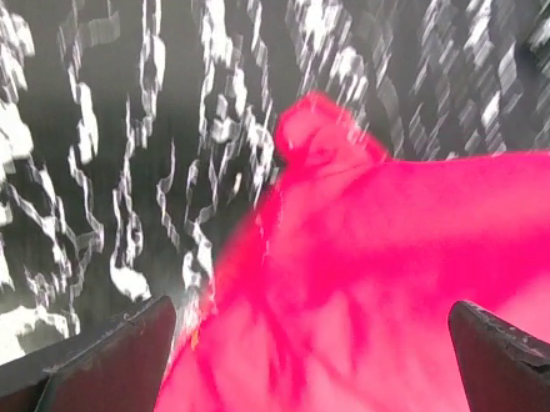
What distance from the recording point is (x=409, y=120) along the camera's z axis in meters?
0.52

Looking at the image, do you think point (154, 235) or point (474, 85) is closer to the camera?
point (154, 235)

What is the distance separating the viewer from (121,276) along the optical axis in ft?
1.27

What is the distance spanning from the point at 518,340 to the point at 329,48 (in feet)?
1.44

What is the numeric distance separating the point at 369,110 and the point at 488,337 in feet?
1.35

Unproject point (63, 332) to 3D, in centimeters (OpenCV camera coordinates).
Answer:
(-15.5, 9.3, 36.3)

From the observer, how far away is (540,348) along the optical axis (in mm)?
96

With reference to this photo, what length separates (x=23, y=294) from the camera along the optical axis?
361mm

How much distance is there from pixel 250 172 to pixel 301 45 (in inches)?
5.65

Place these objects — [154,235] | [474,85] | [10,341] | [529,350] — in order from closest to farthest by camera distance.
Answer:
[529,350]
[10,341]
[154,235]
[474,85]

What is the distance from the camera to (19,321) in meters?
0.36

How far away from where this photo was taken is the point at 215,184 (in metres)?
0.43

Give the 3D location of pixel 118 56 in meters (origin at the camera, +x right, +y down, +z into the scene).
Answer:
(-0.128, -0.122, 0.422)

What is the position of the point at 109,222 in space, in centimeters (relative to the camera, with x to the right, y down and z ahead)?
(-12.8, 1.4, 39.1)

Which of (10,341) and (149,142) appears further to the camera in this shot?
(149,142)

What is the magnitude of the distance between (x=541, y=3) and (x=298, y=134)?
0.43 metres

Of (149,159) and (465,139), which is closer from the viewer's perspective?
(149,159)

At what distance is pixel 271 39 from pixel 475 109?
25.1 centimetres

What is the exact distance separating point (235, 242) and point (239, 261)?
0.054 feet

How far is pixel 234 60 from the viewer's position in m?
0.46

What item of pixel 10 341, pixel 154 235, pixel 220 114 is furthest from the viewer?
pixel 220 114

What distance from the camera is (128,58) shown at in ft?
1.39

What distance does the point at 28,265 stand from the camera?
1.200 feet
